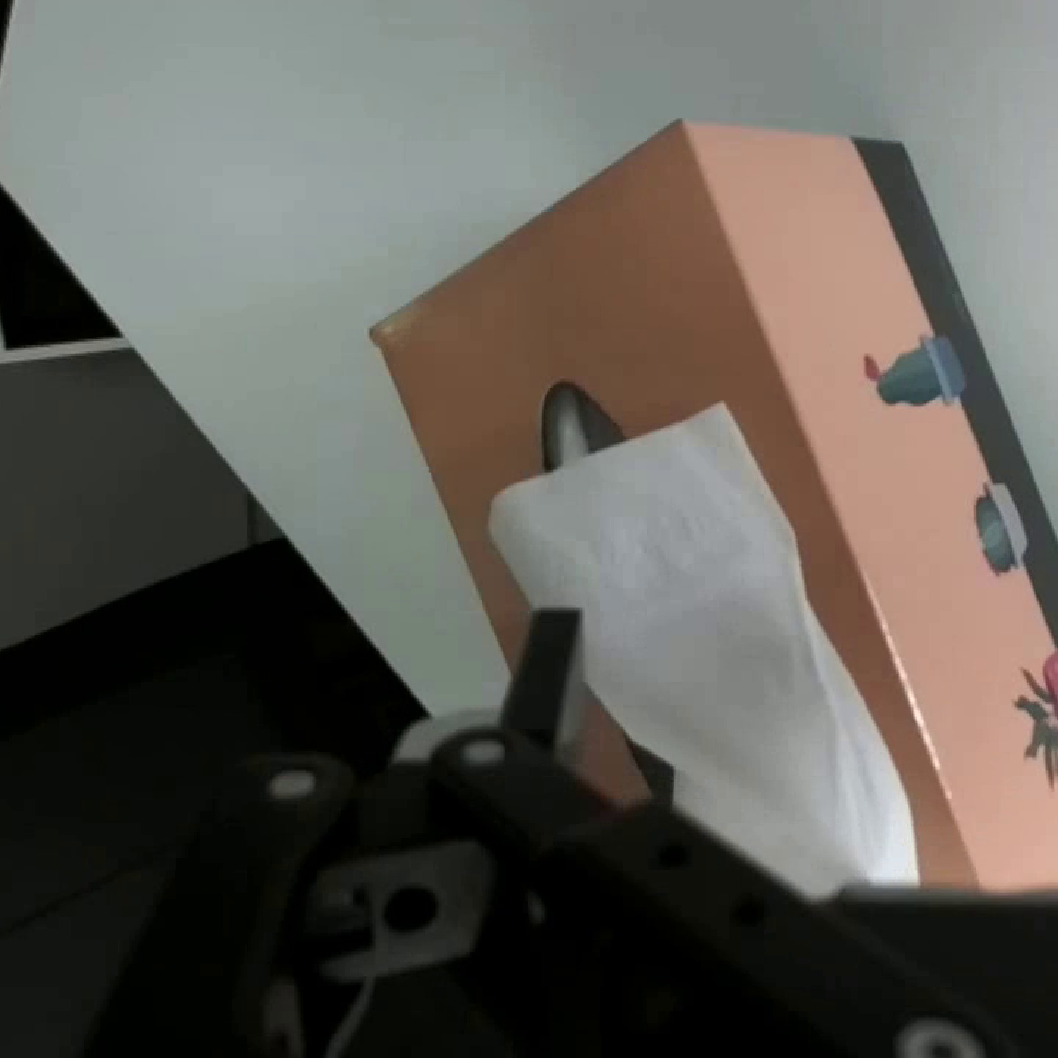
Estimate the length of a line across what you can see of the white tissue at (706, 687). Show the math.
Actual size ≈ 4.3 cm
Edges: (626, 730), (820, 628)
Apparent size = √((820 - 626)² + (730 - 628)²) = 219 px
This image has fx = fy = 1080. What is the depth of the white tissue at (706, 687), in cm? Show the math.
Distance = focal length × actual size / apparent size = 1080 × 4.3 / 219 = 21.2 cm
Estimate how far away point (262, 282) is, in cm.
50.4
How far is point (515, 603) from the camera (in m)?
0.287
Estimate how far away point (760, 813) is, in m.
0.198
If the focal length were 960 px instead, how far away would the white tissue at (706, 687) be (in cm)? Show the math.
Distance = focal length × actual size / apparent size = 960 × 4.3 / 219 = 18.8 cm
